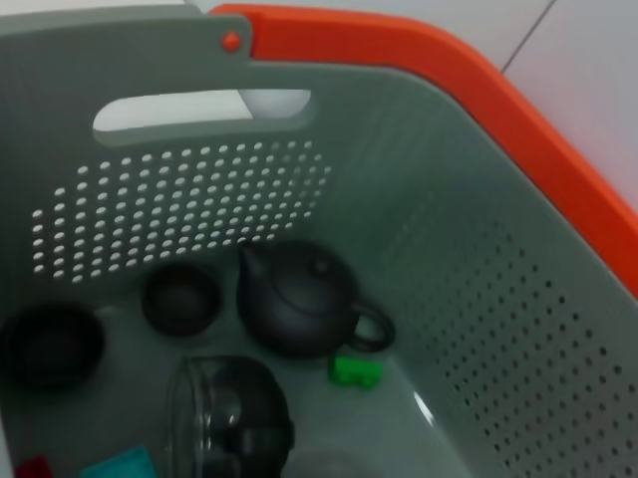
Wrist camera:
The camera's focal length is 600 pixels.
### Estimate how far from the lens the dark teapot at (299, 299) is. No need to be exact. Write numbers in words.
Thirty-six centimetres.

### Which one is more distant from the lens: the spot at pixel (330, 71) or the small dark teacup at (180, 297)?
The small dark teacup at (180, 297).

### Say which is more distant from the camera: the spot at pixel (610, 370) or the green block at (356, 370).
The green block at (356, 370).

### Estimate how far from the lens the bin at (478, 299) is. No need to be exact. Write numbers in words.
Thirty-four centimetres.

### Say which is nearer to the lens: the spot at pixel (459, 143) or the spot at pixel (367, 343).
The spot at pixel (459, 143).

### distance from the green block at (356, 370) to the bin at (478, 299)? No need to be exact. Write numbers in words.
Nine centimetres.

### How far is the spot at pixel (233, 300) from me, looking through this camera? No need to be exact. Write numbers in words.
Thirty-nine centimetres.

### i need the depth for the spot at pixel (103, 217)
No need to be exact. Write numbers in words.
Thirty-one centimetres.

